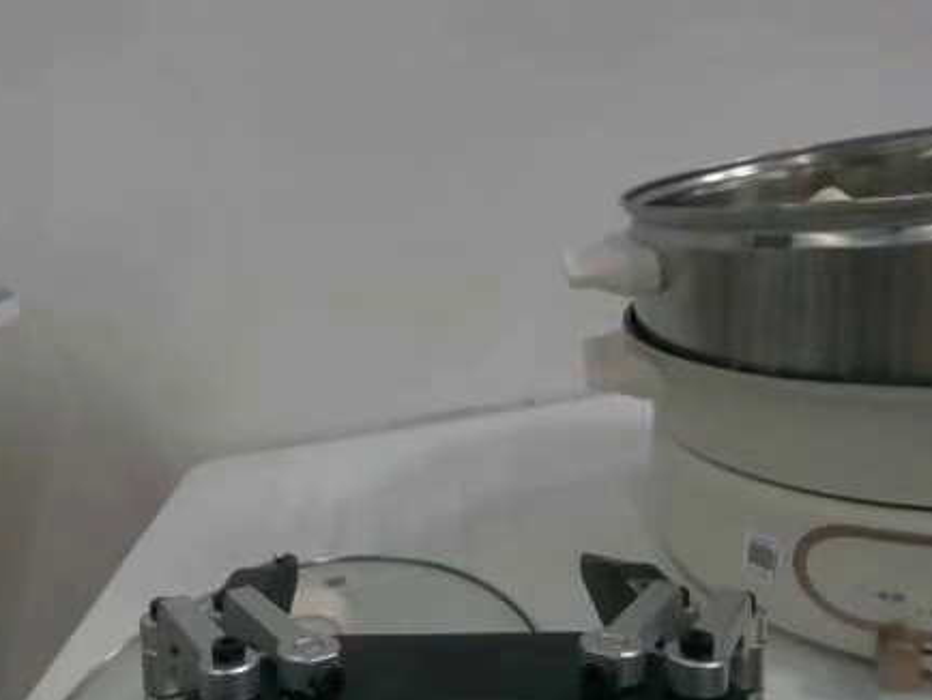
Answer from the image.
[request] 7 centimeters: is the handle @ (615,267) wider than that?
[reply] No
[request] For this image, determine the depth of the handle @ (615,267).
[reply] ~36.2 centimeters
